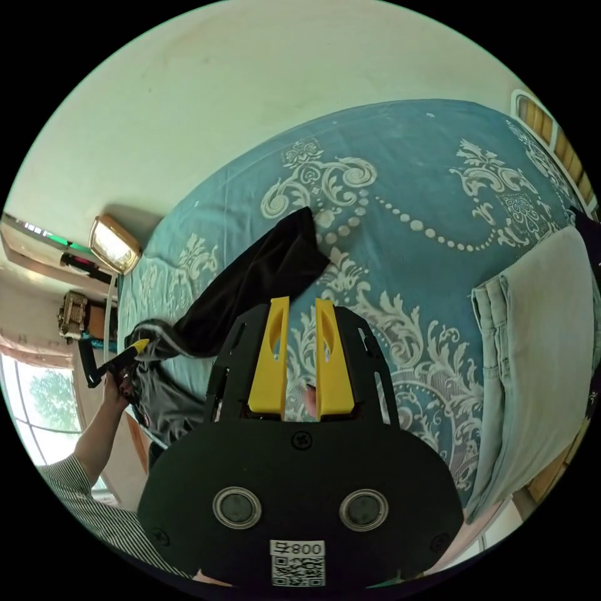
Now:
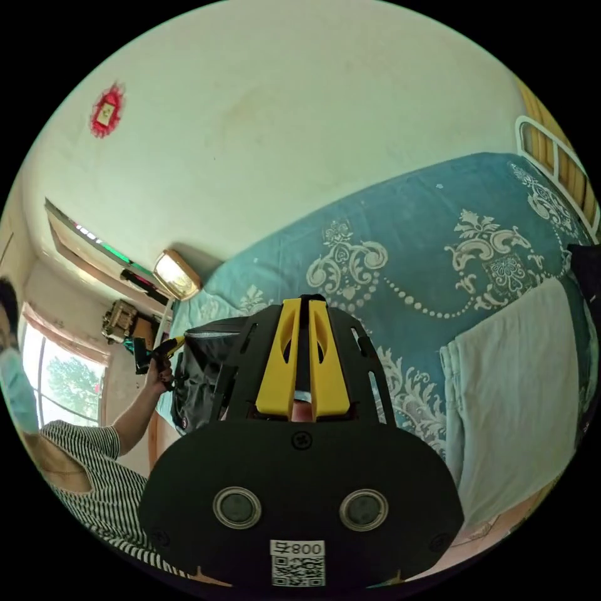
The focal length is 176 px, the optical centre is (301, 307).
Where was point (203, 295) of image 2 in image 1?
[143, 262]
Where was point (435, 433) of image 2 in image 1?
[469, 411]
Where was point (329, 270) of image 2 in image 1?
[293, 194]
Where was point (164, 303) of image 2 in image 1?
[108, 282]
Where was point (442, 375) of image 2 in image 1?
[477, 330]
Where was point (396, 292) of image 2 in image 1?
[396, 214]
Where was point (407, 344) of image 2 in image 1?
[423, 286]
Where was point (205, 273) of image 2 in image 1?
[143, 235]
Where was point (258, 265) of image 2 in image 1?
[200, 208]
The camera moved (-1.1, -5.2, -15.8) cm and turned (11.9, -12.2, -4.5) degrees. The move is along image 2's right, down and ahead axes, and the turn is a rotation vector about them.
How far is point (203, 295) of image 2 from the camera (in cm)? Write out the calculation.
Same point in image 1: (143, 262)
Lens distortion: too large to triangulate
Depth ≈ 103.4 cm
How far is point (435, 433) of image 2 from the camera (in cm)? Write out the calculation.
Same point in image 1: (469, 411)
Lens distortion: too large to triangulate
Depth ≈ 22.4 cm
